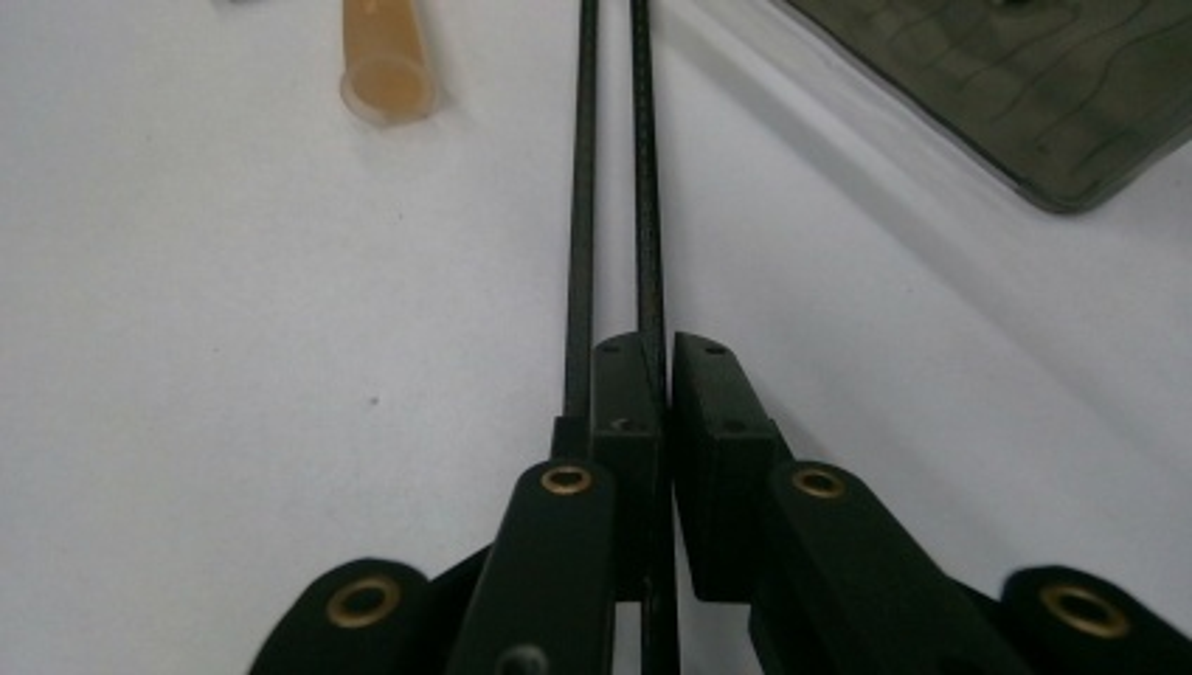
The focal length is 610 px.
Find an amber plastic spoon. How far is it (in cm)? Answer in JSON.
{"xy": [383, 66], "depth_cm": 13.8}
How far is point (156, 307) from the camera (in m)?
0.13
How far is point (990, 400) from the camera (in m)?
0.12
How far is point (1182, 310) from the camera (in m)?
0.12
